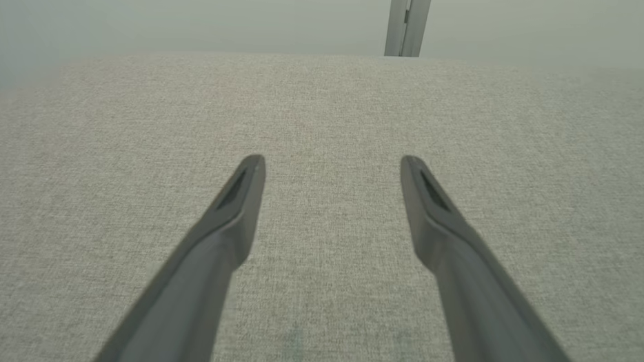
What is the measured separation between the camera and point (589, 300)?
0.173 meters

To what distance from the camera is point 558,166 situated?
23.9cm

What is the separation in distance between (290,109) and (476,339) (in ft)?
0.816

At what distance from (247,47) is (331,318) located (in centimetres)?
62.5

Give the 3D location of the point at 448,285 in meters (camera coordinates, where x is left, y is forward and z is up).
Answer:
(-0.028, 0.076, -0.023)

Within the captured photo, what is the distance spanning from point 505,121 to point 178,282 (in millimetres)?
290

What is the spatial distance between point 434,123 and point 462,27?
49.5 centimetres

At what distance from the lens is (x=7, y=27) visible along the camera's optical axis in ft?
2.064

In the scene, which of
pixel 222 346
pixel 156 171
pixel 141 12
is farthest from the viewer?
pixel 141 12

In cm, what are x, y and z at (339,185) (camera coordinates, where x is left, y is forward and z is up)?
(-1.2, 22.5, -0.3)

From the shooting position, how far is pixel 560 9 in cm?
62.1

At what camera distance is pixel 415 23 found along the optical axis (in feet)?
2.109

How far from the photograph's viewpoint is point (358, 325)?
0.166m

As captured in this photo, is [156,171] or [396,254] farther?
[156,171]

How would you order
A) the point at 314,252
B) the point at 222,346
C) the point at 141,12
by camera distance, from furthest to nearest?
the point at 141,12, the point at 314,252, the point at 222,346

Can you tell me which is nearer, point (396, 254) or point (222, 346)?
point (222, 346)

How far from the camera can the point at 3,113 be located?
0.976 ft

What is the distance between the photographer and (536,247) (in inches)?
7.62

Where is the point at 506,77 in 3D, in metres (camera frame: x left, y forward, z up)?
(-0.200, 0.350, 0.112)

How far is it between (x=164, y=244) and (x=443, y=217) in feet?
0.539

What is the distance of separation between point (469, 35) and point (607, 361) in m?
0.659

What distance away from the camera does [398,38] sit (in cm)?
66.3
